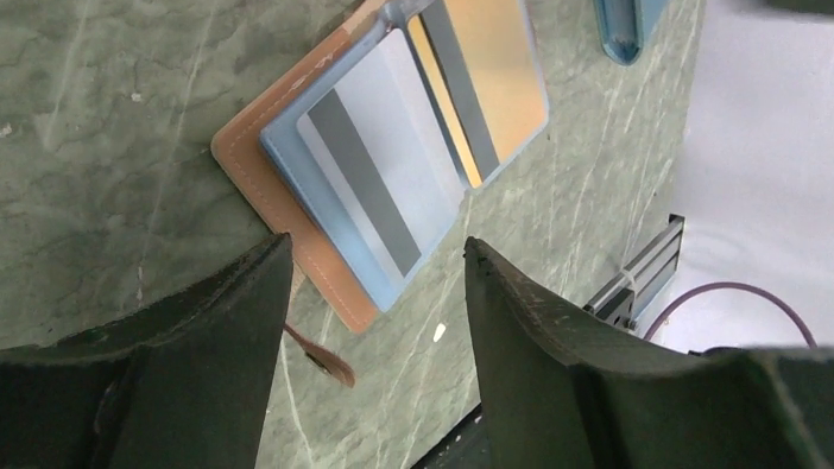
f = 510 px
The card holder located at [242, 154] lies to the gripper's left.
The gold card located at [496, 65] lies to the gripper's right.
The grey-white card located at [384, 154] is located 4.3 centimetres from the end effector's fingertips.
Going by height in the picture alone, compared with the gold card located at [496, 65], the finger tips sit lower.
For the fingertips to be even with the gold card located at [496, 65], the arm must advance 9.3 centimetres.
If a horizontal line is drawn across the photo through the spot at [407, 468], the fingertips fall above it.
